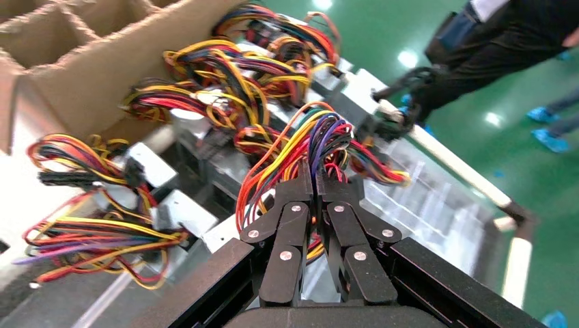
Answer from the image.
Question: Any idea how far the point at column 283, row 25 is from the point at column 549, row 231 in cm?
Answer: 240.3

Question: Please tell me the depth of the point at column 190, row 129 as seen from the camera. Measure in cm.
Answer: 40.4

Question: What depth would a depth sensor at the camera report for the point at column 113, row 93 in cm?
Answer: 42.8

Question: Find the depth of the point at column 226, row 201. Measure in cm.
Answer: 46.8

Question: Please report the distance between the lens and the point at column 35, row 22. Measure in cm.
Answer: 38.4

